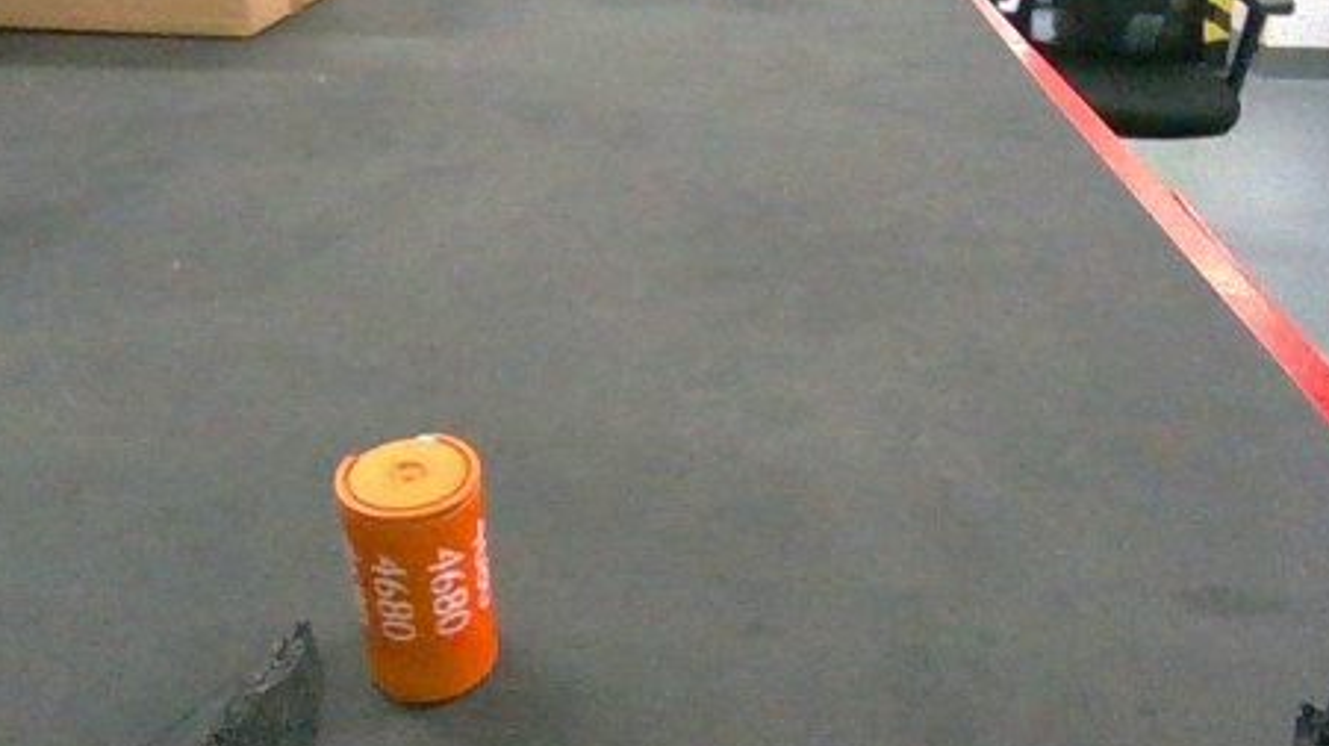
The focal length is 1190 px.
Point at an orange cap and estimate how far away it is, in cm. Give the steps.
Position in the image: (419, 570)
Opposite edges: (403, 439), (436, 703)
Apparent size = √((436 - 403)² + (703 - 439)²) = 266 px
Actual size ≈ 8.9 cm
Depth = focal length · actual size / apparent size = 1190 · 8.9 / 266 = 39.8 cm
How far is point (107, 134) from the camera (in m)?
0.91
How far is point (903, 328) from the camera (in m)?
0.66
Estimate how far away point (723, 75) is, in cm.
109.4
